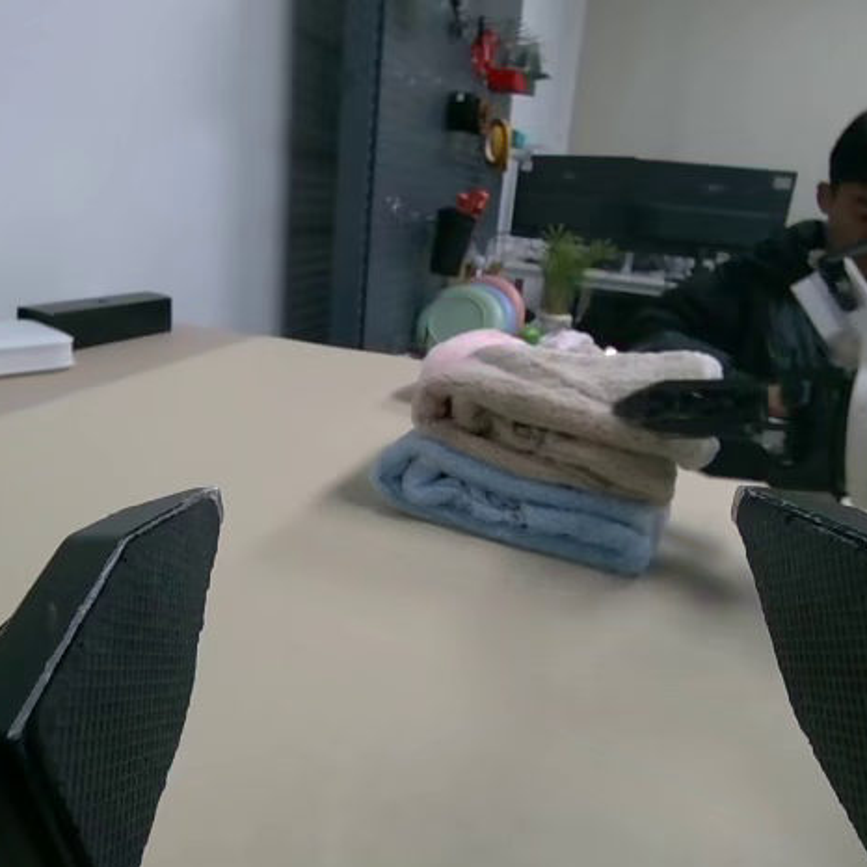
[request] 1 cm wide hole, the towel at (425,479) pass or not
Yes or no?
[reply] No
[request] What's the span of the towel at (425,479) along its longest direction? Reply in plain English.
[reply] Around 15.2 cm long.
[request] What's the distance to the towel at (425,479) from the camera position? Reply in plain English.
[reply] Estimated at 39.6 cm.
